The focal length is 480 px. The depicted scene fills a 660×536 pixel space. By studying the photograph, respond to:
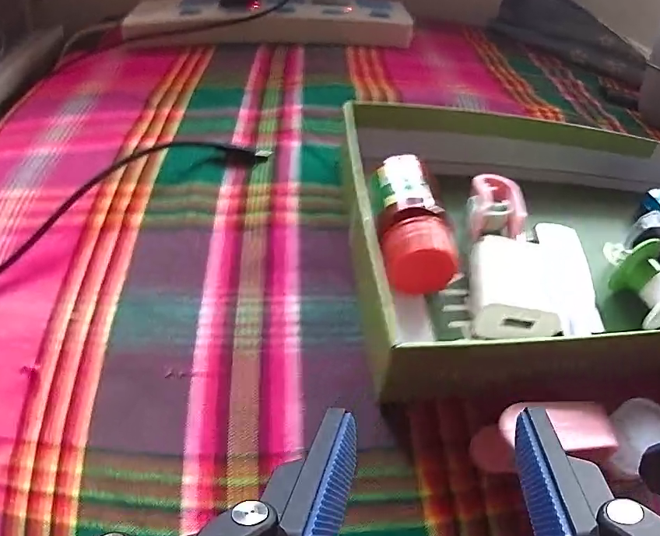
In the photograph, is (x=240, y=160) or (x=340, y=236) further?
(x=240, y=160)

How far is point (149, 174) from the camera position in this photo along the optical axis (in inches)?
9.34

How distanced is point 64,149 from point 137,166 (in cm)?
6.1

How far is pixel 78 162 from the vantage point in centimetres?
24.4

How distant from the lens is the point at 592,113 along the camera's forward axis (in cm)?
35.3

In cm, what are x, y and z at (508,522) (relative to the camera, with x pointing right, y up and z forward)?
(5.4, -8.1, 12.9)

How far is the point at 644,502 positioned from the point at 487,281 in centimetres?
10.5

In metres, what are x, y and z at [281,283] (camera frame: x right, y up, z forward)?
(-0.020, -0.006, 0.194)

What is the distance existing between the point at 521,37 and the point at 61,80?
1.493 feet

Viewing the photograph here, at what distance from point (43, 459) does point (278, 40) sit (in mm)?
353

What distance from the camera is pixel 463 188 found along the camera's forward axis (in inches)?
9.61

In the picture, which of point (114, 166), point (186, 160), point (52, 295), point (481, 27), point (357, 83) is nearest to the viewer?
point (52, 295)

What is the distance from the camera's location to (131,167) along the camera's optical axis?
0.24 meters

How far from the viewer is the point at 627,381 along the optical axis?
0.545ft

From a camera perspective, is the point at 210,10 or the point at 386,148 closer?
the point at 386,148

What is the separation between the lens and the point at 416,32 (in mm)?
431

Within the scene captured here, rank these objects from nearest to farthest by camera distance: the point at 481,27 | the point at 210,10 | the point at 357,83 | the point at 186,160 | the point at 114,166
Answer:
the point at 114,166 → the point at 186,160 → the point at 357,83 → the point at 210,10 → the point at 481,27

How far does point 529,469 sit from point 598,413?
0.202 feet

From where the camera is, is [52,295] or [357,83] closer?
[52,295]

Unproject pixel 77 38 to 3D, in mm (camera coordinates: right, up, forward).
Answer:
(-255, 218, 380)

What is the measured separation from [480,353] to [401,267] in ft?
0.16

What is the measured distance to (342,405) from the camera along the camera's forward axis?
158 mm

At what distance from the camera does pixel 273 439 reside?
0.486ft
